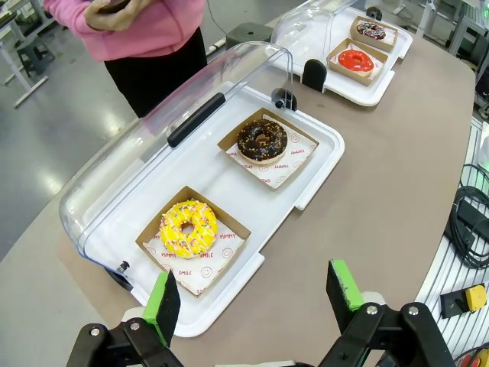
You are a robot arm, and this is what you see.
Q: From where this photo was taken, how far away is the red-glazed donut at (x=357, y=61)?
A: About 602 mm from the camera.
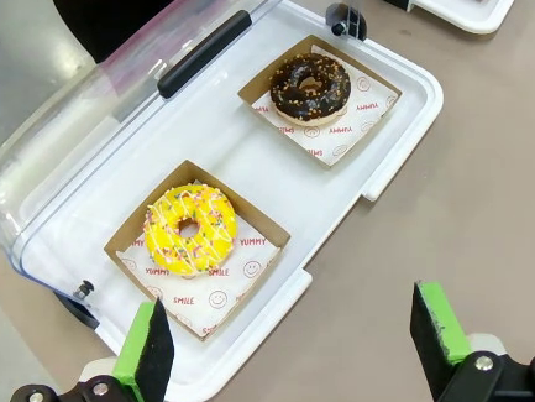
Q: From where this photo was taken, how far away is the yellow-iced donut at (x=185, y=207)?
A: About 436 mm from the camera.
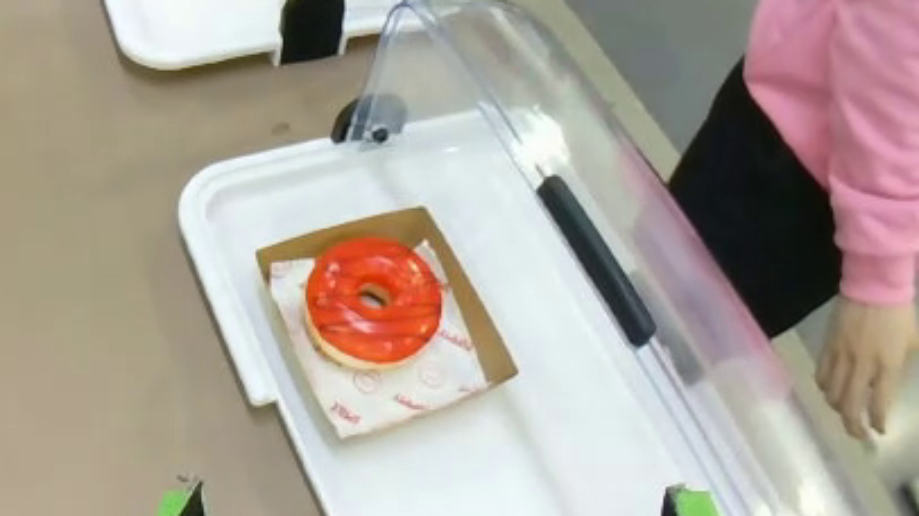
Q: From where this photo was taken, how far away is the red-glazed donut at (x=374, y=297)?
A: About 532 mm from the camera.
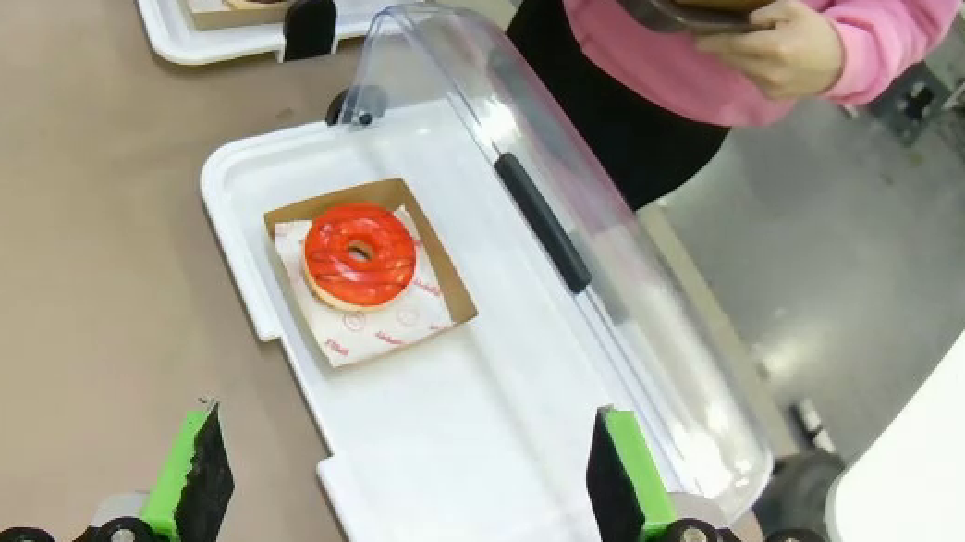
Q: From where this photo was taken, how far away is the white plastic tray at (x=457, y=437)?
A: About 494 mm from the camera.
